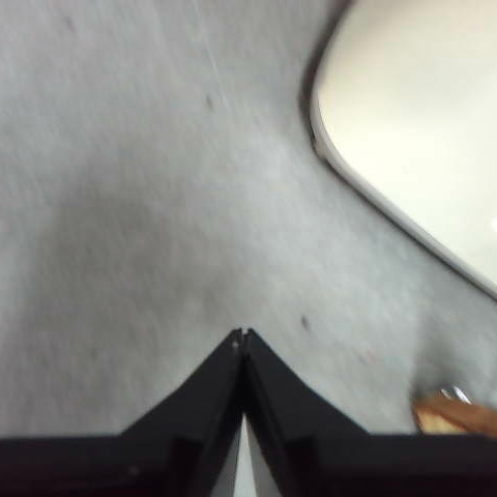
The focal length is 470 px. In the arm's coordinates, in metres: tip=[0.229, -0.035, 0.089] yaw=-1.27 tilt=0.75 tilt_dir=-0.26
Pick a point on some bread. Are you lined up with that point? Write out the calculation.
Bread: at (484, 422)
Going straight down, the gripper lands at: (161, 354)
Gap right in the picture: about 0.146 m
Gap up in the picture: about -0.031 m
Picture right, in the arm's axes = (cos(yaw), sin(yaw)) = (cos(-1.27), sin(-1.27)) = (0.296, -0.955)
Picture up, in the arm's axes = (-sin(yaw), cos(yaw)) = (0.955, 0.296)
Move = gap right * picture right + gap up * picture up = 0.146 * (0.296, -0.955) + (-0.031) * (0.955, 0.296) = (0.014, -0.149) m
Target = tip + move = (0.229, -0.035) + (0.014, -0.149) = (0.243, -0.184) m
Length of the move = sqrt(0.014^2 + (-0.149)^2) = 0.150 m
Lined up (within 0.02 m)? 0.150 >= 0.02, so no
